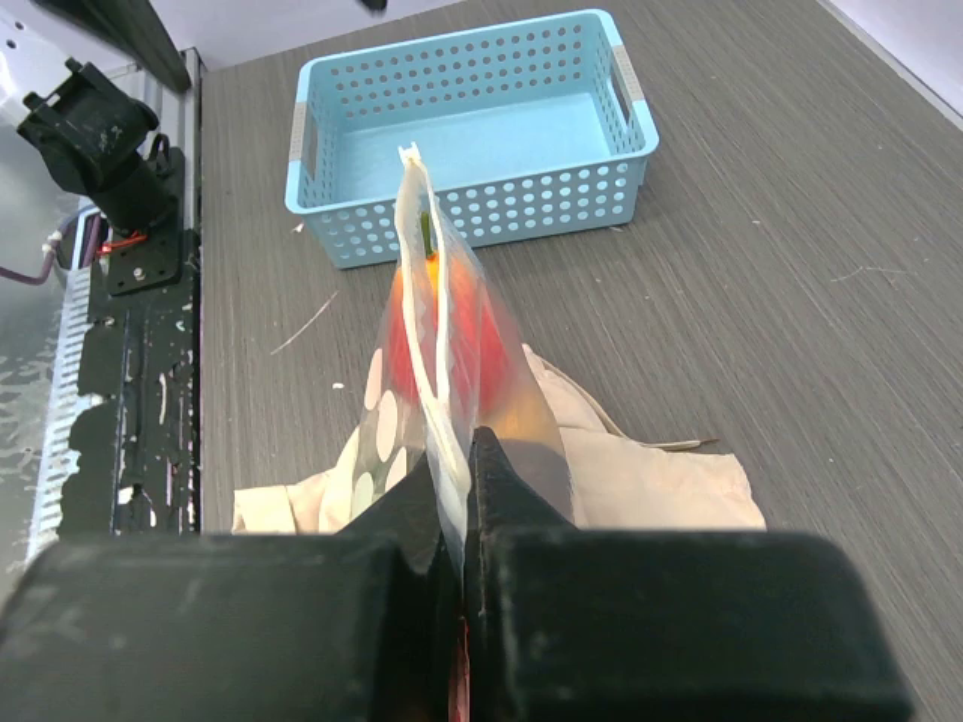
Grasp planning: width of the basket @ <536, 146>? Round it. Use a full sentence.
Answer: The real-world width of the basket @ <536, 146> is close to 29 centimetres.
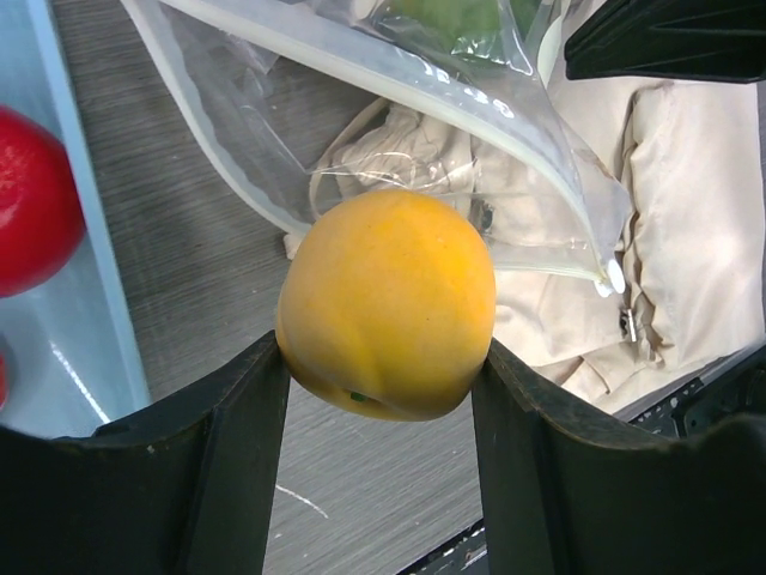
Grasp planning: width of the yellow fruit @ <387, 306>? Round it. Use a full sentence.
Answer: The real-world width of the yellow fruit @ <387, 306> is close to 5 centimetres.
